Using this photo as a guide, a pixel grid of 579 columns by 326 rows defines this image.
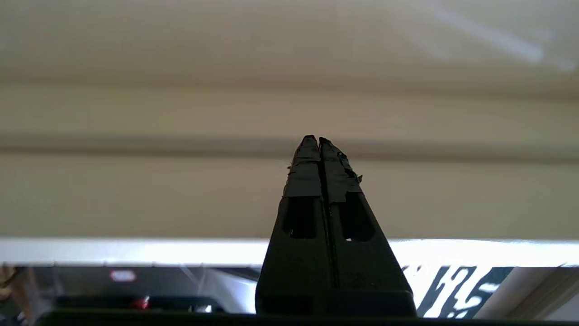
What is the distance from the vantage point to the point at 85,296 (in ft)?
1.480

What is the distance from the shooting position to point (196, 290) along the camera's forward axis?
44.9 cm

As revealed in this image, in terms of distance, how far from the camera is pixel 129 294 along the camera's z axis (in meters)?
0.452
